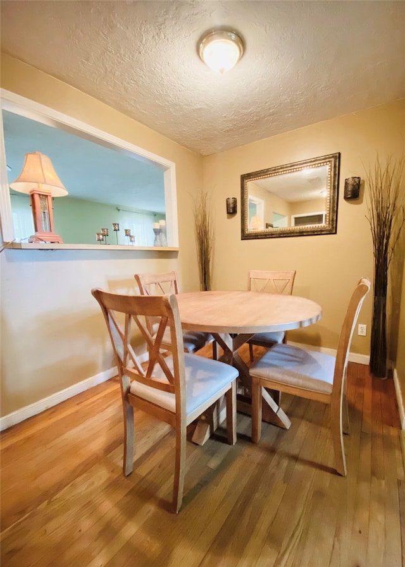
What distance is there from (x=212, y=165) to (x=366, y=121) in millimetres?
1582

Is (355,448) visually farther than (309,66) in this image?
No

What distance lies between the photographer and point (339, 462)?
1.08m

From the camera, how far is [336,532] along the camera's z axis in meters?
0.87

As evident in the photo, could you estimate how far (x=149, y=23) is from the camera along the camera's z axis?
121 centimetres

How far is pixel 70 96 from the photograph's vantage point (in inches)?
65.3

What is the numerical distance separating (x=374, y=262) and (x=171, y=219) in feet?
6.66

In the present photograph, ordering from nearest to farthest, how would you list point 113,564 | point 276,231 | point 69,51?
point 113,564 → point 69,51 → point 276,231

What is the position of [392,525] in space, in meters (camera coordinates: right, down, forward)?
(0.74, 0.95, 0.89)

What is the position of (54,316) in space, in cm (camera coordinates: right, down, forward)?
(-109, 24, 168)

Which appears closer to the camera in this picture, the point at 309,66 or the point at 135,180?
the point at 309,66

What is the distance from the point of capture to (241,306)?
1.41 meters

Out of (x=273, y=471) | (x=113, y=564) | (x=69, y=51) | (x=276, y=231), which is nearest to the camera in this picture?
(x=113, y=564)

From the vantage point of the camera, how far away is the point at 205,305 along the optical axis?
1.47 metres

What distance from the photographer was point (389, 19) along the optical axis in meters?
1.20

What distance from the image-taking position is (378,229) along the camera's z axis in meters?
1.90

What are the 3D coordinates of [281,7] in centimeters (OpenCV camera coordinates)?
(40, -139, 115)

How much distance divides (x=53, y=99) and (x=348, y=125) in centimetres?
239

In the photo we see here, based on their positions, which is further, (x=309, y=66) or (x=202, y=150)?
(x=202, y=150)

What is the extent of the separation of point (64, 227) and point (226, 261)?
4.11 metres

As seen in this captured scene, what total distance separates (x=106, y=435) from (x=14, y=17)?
232 centimetres

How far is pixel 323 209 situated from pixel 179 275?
164 cm

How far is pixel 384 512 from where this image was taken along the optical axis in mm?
935
